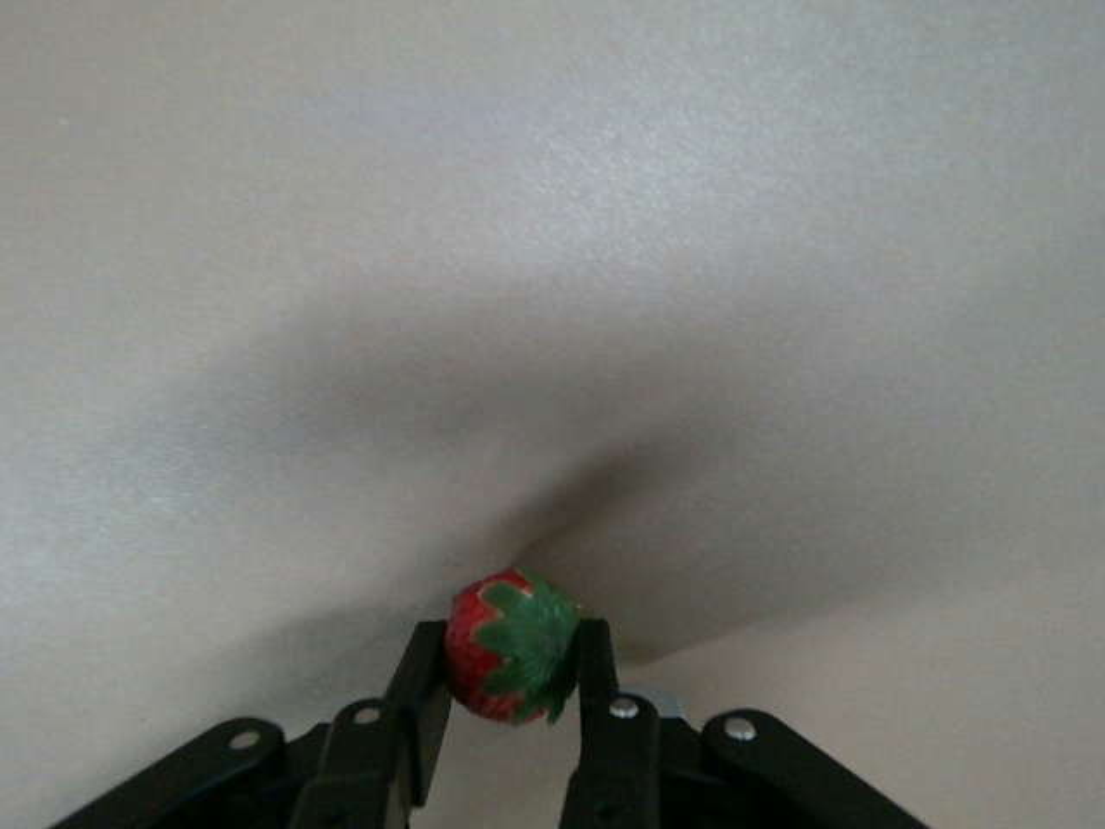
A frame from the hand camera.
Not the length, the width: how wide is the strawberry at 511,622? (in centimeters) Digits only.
2.7
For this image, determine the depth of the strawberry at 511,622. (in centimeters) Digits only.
13.8
